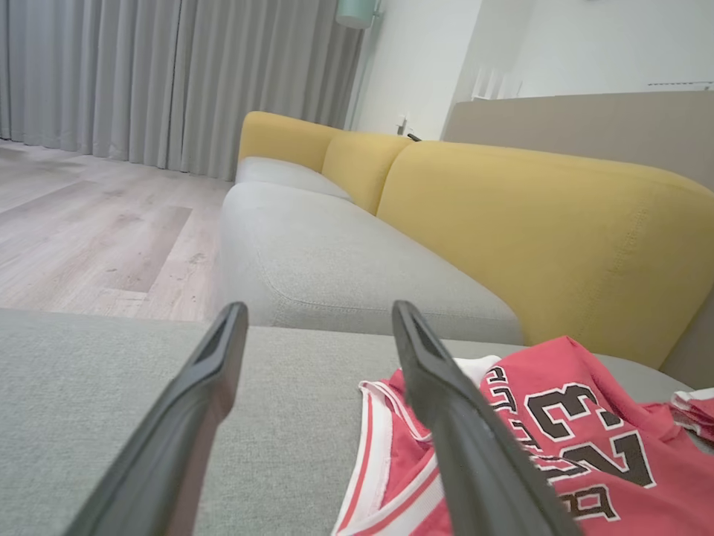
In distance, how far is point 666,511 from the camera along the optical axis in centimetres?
25.2

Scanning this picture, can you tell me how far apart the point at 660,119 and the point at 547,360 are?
3.087 ft

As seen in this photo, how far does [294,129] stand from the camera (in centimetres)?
263.7

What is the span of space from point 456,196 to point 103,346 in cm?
105.4

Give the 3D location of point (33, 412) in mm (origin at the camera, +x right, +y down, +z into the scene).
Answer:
(-203, 91, 200)

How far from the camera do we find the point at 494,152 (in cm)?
110.7

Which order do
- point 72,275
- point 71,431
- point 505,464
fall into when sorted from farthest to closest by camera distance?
1. point 72,275
2. point 71,431
3. point 505,464

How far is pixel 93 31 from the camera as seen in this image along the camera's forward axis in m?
2.662

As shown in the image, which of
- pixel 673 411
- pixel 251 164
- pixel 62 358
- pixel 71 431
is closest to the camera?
pixel 71 431

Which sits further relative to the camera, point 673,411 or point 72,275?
point 72,275

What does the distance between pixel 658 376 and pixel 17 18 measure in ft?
13.618

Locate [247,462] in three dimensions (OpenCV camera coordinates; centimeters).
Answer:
(-6.7, 11.9, 21.0)

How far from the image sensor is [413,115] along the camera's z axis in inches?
86.50

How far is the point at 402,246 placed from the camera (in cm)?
95.6

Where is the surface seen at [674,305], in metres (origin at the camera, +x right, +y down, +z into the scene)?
(0.620, 0.074, 0.754)

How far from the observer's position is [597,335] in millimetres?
738

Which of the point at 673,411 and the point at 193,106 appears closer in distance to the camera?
the point at 673,411

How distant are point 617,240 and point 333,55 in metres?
3.277

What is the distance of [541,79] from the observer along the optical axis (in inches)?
67.71

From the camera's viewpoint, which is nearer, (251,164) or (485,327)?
(485,327)

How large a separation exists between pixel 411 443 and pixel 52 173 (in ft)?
9.089

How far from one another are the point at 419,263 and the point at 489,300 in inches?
6.44

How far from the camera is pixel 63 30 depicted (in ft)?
8.509
